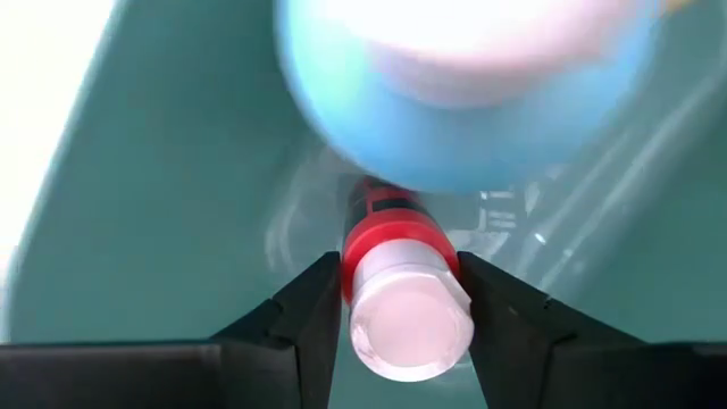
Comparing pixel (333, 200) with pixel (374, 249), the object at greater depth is pixel (333, 200).
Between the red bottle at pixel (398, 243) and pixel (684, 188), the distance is 16.4 cm.
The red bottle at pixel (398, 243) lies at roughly 9.0 cm from the camera.
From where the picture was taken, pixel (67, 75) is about 20.6 cm away.
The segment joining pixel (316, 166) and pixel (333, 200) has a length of 2.0 cm.
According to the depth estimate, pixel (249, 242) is 18.2 cm from the camera.
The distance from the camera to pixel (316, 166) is 19.1 cm.
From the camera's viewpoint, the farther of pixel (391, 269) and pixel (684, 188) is pixel (684, 188).
